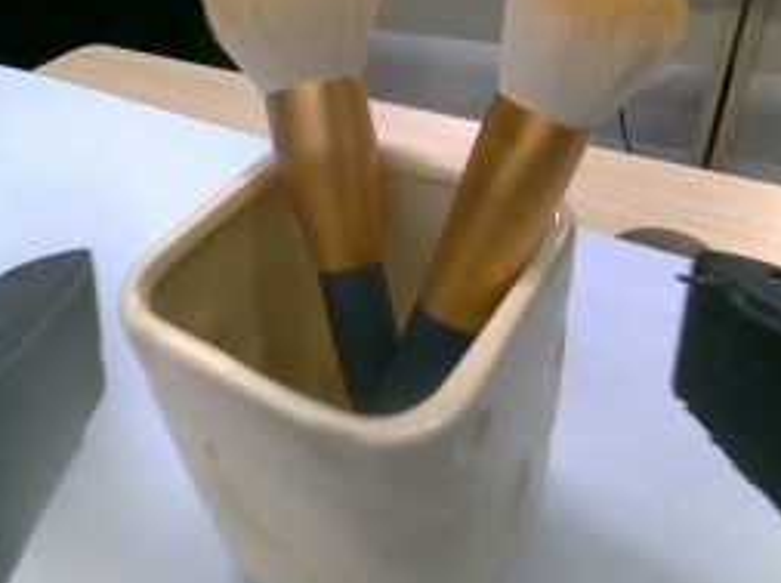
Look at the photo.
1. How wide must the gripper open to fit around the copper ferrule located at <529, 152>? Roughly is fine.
2 centimetres
